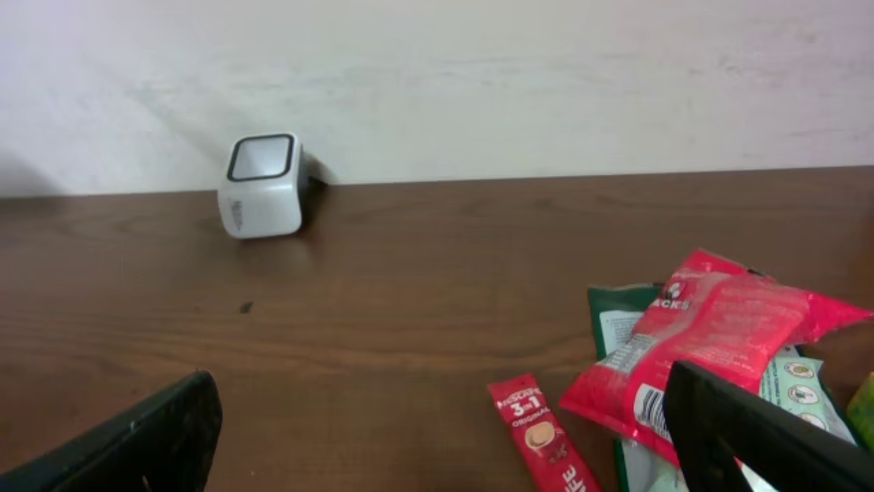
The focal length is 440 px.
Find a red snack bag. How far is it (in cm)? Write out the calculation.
Position in the image: (560, 470)
Opposite edges: (521, 451), (561, 428)
Size in pixels = √((561 - 521)² + (451 - 428)²) = 46 px
Actual size ≈ 2.7 cm
Distance = focal length · actual size / size in pixels = 440 · 2.7 / 46 = 25.8 cm
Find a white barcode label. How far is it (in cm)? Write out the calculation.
Position in the image: (650, 395)
Opposite edges: (646, 384), (652, 430)
Size in pixels = √((652 - 646)² + (430 - 384)²) = 46 px
Actual size ≈ 2.3 cm
Distance = focal length · actual size / size in pixels = 440 · 2.3 / 46 = 22.0 cm
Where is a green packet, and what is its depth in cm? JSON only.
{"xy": [794, 390], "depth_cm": 23.7}
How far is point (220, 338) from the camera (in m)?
0.37
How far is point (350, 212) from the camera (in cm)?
55.6
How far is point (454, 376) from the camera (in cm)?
31.8
